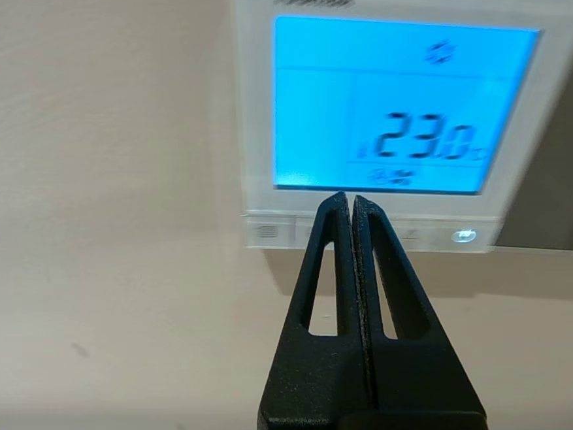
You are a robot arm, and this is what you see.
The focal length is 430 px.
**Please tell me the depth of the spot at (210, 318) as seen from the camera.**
20.0 cm

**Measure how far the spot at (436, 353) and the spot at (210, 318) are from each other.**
14.0 cm

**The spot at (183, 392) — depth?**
24.3 cm

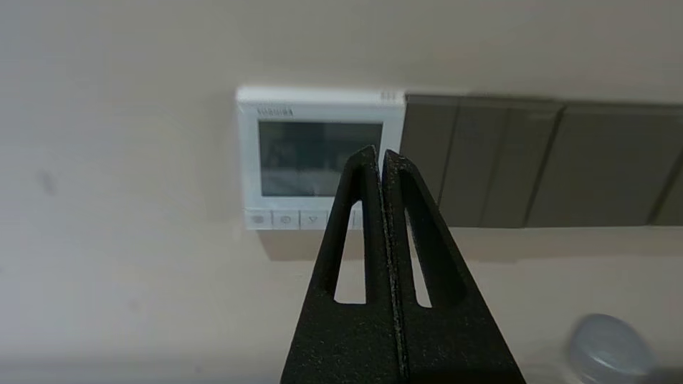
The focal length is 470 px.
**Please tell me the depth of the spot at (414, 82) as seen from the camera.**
24.7 cm

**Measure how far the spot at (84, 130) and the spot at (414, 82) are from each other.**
18.3 cm

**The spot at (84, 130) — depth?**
25.6 cm

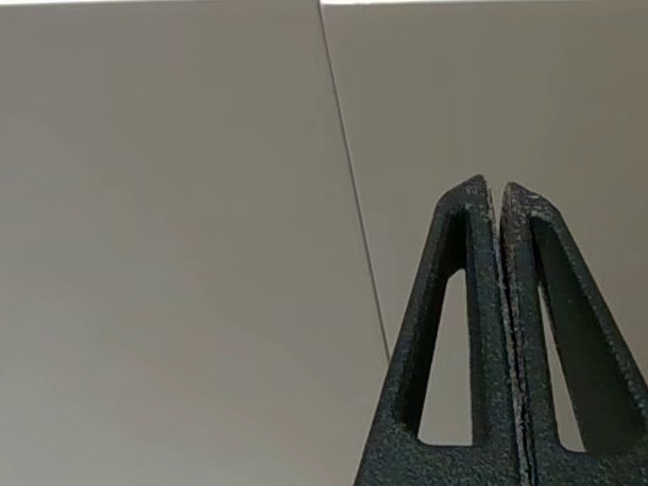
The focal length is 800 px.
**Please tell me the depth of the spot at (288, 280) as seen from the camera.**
37.4 cm

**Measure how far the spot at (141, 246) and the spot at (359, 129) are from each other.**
12.6 cm

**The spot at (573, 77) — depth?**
26.6 cm

